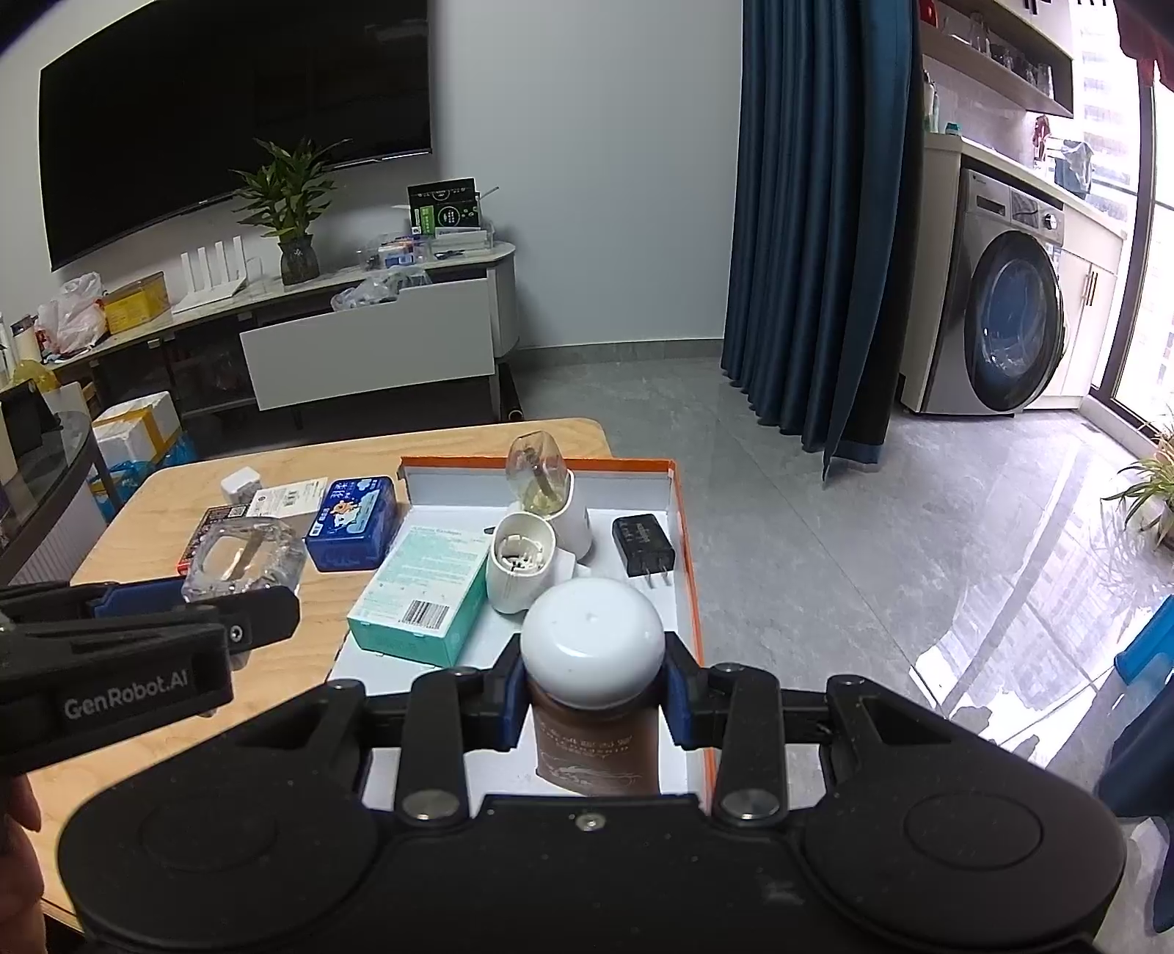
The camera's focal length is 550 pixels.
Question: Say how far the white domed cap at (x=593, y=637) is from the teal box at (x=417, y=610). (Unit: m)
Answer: 0.245 metres or so.

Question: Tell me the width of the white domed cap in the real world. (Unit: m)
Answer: Looks like 0.029 metres.

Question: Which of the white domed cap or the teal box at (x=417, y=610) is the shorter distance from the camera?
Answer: It looks like the white domed cap is nearer.

